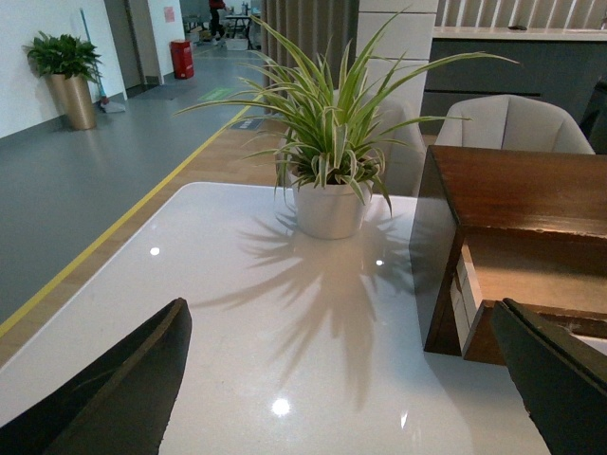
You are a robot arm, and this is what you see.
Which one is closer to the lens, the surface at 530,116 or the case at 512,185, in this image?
The case at 512,185.
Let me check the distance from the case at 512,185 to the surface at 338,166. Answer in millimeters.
271 millimeters.
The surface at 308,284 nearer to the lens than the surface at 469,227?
No.
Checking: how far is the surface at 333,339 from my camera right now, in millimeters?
543 millimeters.
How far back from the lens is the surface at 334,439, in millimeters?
417 millimeters.
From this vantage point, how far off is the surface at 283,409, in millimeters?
447 millimeters.
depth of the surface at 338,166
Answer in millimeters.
649 millimeters.
